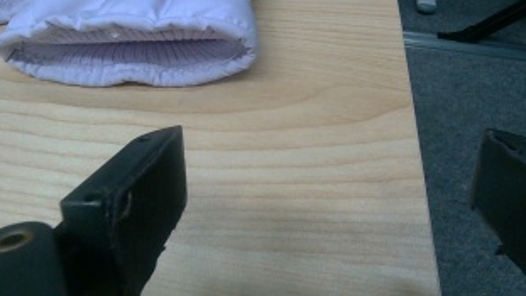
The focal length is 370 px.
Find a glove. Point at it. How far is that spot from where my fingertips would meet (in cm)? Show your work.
Where the fingertips would meet: at (321, 153), depth ≈ 11.2 cm
Glove: at (139, 17), depth ≈ 15.4 cm
Forward = object depth - fingertip depth = 15.4 - 11.2 = 4.2 cm
Right of the fingertips ≈ -7.3 cm
Down from the fingertips ≈ -5.4 cm
Distance = √(forward² + right² + down²) = √(4.2² + (-7.3)² + (-5.4)²) = 10.0 cm
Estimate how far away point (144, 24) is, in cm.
15.2
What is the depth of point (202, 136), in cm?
15.2
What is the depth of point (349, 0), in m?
0.229
